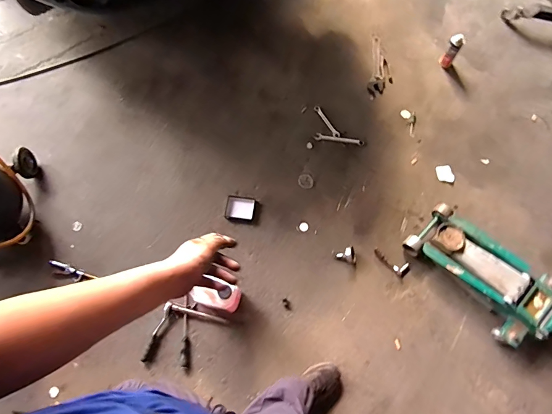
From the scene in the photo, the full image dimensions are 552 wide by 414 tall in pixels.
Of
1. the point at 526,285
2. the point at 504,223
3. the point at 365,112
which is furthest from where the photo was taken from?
the point at 365,112

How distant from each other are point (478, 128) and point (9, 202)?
191.7 centimetres

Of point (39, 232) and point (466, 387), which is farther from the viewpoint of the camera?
point (39, 232)

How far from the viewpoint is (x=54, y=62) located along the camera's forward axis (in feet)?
5.57

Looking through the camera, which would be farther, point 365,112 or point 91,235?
point 365,112

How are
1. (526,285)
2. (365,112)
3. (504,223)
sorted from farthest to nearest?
1. (365,112)
2. (504,223)
3. (526,285)

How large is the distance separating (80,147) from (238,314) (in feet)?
3.22

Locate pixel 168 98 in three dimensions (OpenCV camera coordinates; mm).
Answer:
(-515, -518, 1752)

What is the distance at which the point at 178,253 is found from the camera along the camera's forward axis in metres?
0.57

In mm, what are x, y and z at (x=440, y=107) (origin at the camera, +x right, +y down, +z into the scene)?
(764, -460, 1702)

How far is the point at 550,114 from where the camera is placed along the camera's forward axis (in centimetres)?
167.6

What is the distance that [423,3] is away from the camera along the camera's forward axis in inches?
76.57

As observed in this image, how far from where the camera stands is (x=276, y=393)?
1.16 meters

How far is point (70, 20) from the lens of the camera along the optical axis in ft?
5.53

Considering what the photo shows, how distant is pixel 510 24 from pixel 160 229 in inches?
78.26

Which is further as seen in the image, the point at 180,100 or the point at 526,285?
the point at 180,100

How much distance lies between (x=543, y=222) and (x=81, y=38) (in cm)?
218.3

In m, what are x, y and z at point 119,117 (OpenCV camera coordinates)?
(-0.715, -0.407, 1.674)

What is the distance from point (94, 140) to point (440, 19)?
1802mm

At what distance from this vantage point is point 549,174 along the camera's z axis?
1.57 meters

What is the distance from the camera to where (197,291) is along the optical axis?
1.27 metres

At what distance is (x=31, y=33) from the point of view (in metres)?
1.70

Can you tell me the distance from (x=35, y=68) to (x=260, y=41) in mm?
1055
